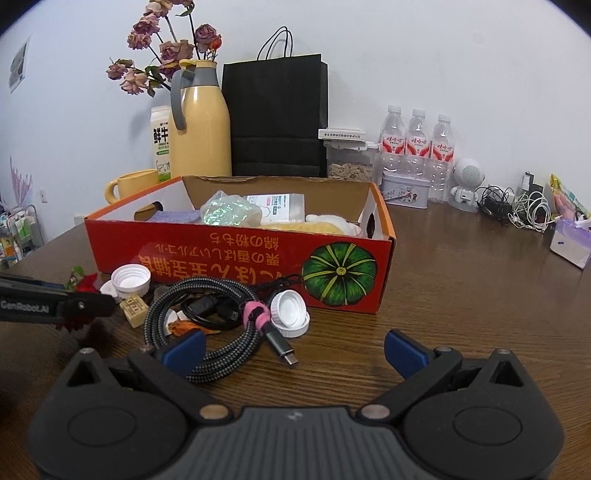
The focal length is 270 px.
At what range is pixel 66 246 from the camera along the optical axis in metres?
0.355

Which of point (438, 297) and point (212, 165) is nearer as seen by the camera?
point (438, 297)

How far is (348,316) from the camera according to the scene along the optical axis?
0.229 m

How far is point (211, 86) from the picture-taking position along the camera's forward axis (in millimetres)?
459

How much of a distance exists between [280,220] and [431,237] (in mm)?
249

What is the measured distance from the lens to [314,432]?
4.9cm

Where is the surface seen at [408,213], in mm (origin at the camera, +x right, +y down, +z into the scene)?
(222, -105, 505)

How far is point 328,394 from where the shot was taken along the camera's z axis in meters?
0.158

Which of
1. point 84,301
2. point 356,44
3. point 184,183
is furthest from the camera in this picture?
point 356,44

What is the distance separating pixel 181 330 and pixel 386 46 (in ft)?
2.411

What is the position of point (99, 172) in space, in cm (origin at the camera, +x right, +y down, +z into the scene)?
(-82.2, -39.2, 88.0)

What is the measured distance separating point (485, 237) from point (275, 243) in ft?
1.377

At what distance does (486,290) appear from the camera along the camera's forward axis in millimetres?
265

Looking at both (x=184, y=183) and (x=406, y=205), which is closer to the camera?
(x=184, y=183)

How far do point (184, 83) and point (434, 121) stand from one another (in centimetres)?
58.4

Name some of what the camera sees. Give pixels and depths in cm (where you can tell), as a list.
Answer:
- small wooden cube [133, 310]: 20.4 cm
- box [236, 258]: 22.5 cm
- tissue pack [570, 243]

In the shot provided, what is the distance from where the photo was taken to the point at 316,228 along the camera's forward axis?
0.800 feet

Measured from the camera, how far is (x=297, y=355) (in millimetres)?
189
